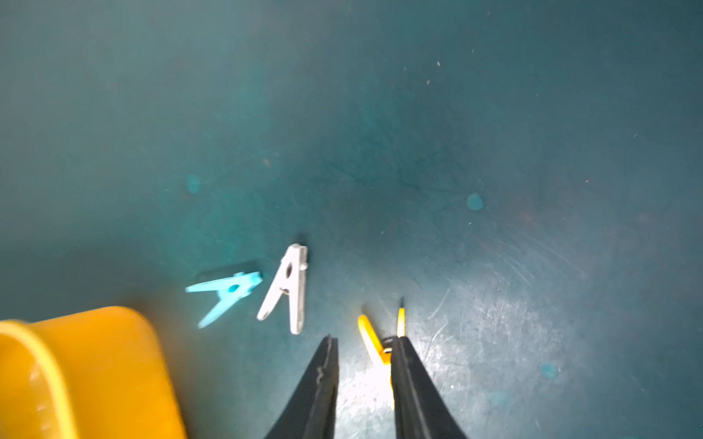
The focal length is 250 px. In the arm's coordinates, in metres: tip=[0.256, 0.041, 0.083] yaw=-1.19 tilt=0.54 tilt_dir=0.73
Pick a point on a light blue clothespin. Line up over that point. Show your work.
Light blue clothespin: pixel (235, 287)
Where the gripper would land: (383, 301)
Error right in the picture ~ -0.110 m
Error up in the picture ~ 0.004 m
Picture right, in the arm's axes = (cos(yaw), sin(yaw)) = (cos(-1.19), sin(-1.19)) = (0.372, -0.928)
Picture up, in the arm's axes = (-sin(yaw), cos(yaw)) = (0.928, 0.372)
Move = error right * picture right + error up * picture up = -0.110 * (0.372, -0.928) + 0.004 * (0.928, 0.372) = (-0.037, 0.104) m
New position = tip + move = (0.256, 0.041) + (-0.037, 0.104) = (0.219, 0.145) m
Length of the move = sqrt((-0.037)**2 + 0.104**2) = 0.110 m
Lined up to begin with (within 0.02 m)? 0.110 >= 0.02, so no
